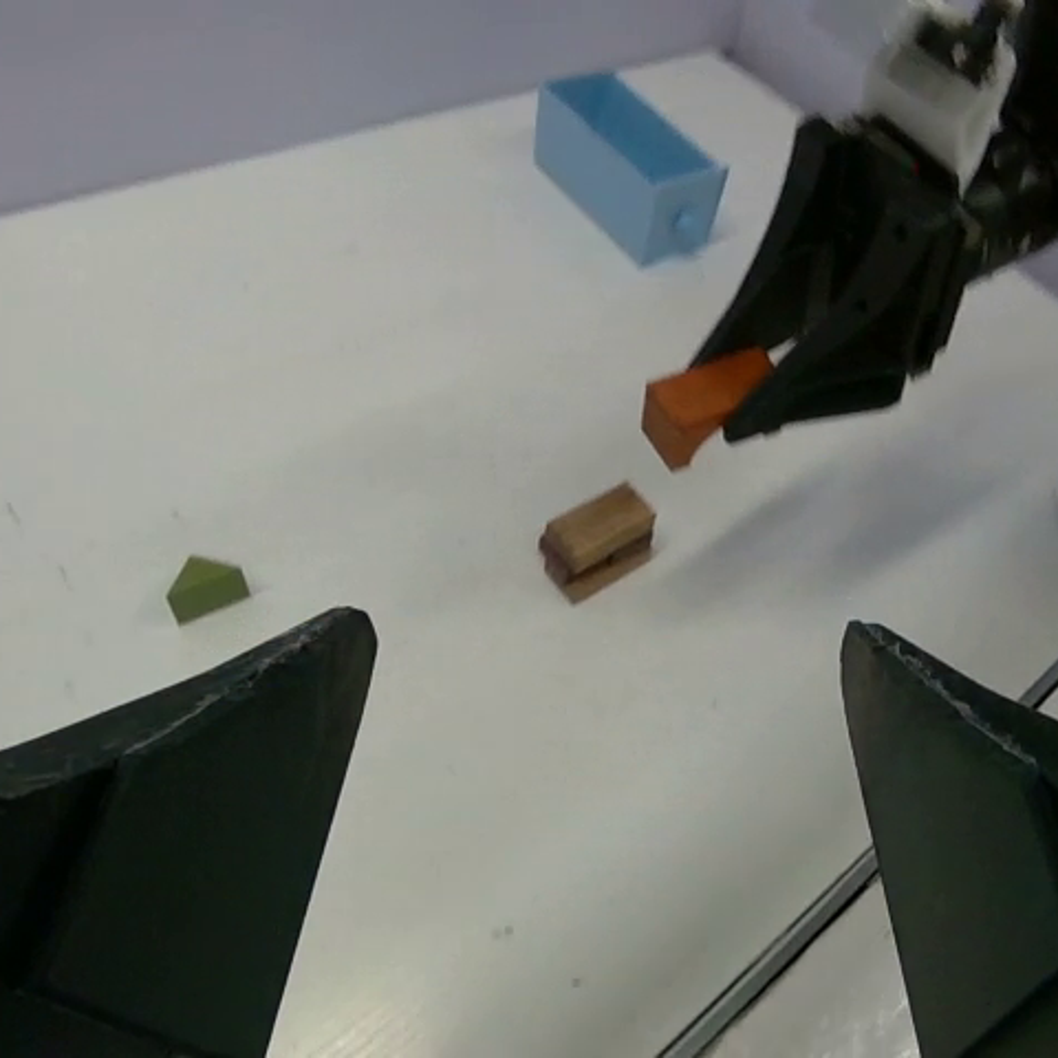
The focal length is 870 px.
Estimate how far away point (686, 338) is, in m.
0.668
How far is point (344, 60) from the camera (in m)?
0.698
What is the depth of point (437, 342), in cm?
61.7
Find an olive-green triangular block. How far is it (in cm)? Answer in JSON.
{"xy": [208, 585], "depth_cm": 45.0}
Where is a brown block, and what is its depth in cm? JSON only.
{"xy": [596, 545], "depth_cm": 48.0}
